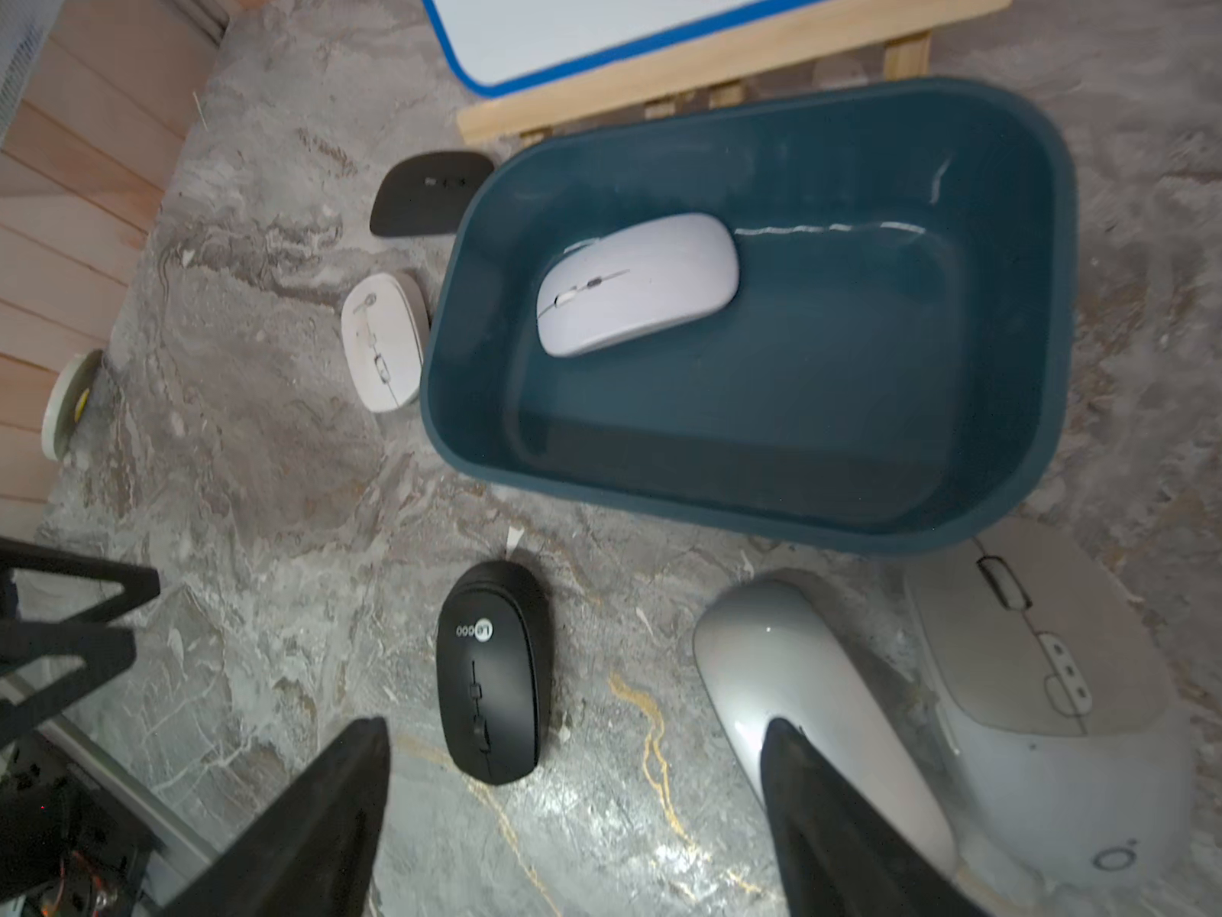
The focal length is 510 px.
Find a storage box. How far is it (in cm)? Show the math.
Location: (703, 508)
Edges: (442, 288), (1072, 326)
Apparent size = √((1072 - 442)² + (326 - 288)²) = 631 px
Real size ≈ 25.1 cm
Distance = focal length · real size / apparent size = 510 · 25.1 / 631 = 20.3 cm
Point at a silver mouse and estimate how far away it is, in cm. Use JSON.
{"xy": [783, 659], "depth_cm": 20.5}
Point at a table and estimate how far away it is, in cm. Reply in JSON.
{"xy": [268, 475], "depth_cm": 39.2}
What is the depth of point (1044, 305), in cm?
16.0
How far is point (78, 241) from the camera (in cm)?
57.7
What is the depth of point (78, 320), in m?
0.59
